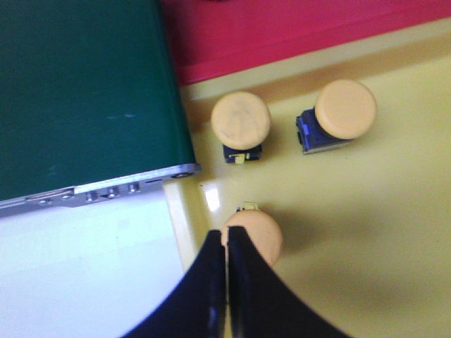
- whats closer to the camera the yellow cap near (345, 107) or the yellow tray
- the yellow cap
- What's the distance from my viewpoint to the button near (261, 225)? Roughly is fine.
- roughly 21 centimeters
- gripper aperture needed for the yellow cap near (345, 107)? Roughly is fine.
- roughly 4 centimeters
